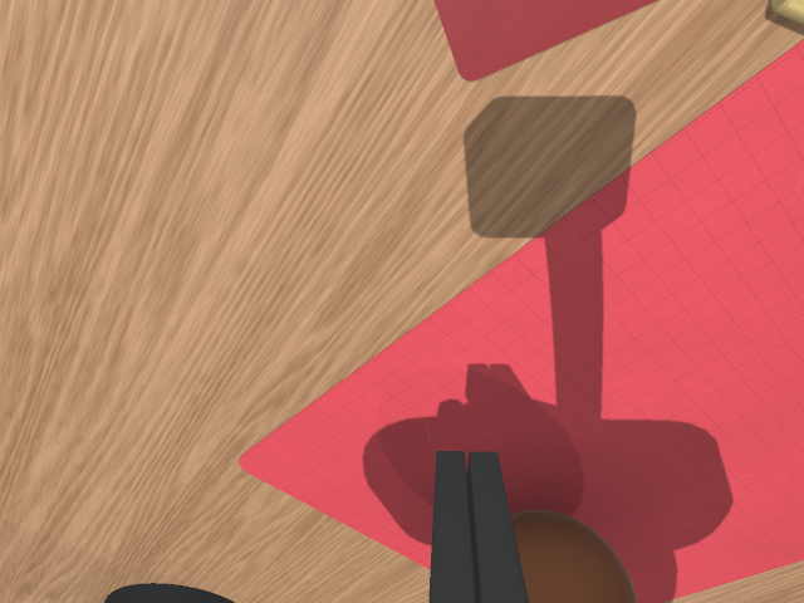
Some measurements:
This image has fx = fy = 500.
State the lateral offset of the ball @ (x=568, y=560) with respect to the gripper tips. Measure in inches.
1.8 in right
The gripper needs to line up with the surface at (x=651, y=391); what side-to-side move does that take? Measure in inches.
2.8 in right
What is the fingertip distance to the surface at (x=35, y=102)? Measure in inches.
5.4 in
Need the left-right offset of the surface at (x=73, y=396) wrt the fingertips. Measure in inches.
5.5 in left
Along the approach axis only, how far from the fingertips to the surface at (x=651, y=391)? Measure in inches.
2.1 in
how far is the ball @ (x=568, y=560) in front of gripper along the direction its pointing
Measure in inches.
0.8 in
